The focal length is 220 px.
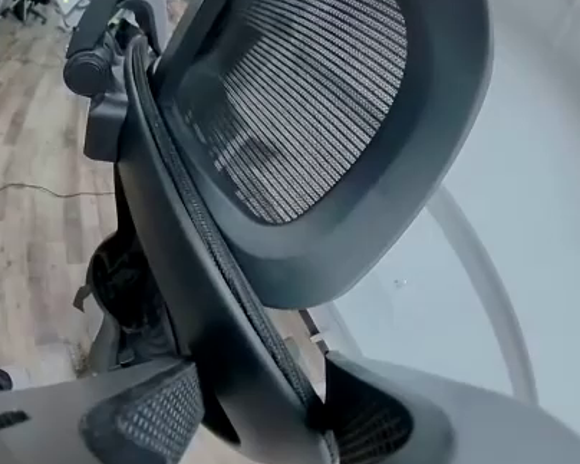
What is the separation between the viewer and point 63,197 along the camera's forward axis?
752mm

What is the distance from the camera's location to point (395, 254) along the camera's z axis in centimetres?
144.5

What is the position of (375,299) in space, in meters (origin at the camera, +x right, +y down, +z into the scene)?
(0.626, 0.481, 1.498)

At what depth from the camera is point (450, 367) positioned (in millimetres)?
1210

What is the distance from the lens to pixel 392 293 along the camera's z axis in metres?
1.442

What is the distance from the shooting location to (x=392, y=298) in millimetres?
1441

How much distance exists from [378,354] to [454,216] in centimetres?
110.7

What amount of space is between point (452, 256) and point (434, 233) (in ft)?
0.639

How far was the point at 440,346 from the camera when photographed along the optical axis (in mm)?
1261

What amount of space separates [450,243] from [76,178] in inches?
90.32

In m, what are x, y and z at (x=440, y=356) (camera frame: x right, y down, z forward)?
(1.078, 0.852, 1.252)

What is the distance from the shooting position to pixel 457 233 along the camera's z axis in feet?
4.132

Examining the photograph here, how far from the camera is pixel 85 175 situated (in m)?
0.911

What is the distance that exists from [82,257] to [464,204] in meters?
2.057

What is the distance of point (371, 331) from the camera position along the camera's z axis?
149.9 cm

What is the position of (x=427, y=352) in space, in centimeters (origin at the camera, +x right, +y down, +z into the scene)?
(99.2, 83.1, 129.9)
